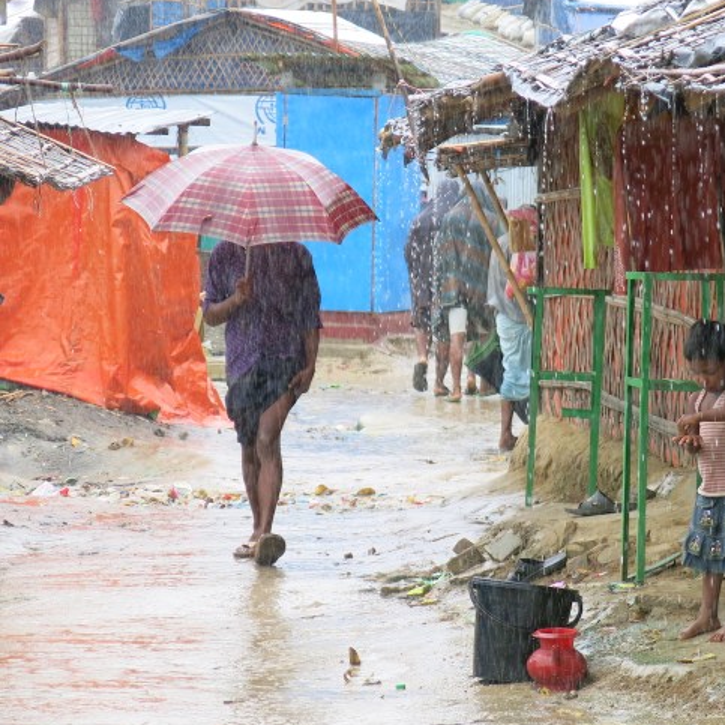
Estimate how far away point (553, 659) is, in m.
14.422
